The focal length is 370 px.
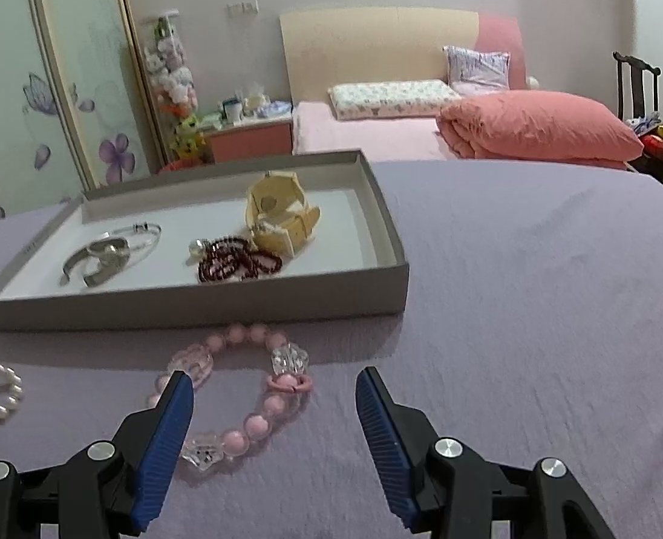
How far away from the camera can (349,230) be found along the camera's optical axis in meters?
0.298

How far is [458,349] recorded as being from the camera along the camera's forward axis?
194 mm

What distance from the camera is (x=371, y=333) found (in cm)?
20.9

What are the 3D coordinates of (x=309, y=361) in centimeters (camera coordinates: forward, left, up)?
(19.4, 1.1, -4.9)

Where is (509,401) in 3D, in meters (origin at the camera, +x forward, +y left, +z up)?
(0.163, -0.090, -0.064)

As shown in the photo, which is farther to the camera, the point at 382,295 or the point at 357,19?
the point at 357,19

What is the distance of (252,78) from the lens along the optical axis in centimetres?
197.5

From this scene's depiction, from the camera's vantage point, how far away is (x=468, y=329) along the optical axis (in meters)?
0.205

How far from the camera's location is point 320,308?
210mm

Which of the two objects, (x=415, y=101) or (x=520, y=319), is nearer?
(x=520, y=319)

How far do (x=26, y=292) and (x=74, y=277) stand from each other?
5.3cm

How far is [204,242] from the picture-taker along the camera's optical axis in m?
0.289

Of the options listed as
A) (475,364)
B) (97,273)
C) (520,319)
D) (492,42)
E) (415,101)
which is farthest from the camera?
(492,42)

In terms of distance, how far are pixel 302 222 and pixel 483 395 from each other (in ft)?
0.567

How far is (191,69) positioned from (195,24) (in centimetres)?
29.0

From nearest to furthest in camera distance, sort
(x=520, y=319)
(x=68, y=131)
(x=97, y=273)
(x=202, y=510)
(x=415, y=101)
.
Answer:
1. (x=202, y=510)
2. (x=520, y=319)
3. (x=97, y=273)
4. (x=68, y=131)
5. (x=415, y=101)

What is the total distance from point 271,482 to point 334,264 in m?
0.157

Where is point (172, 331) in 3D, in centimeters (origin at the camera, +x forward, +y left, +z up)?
(21.6, 9.9, -3.9)

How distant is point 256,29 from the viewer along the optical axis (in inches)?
71.24

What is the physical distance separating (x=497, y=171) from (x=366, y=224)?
0.204 m

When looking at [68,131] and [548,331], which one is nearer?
[548,331]

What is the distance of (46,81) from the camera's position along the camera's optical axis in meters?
1.041

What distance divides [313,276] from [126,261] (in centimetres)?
18.3
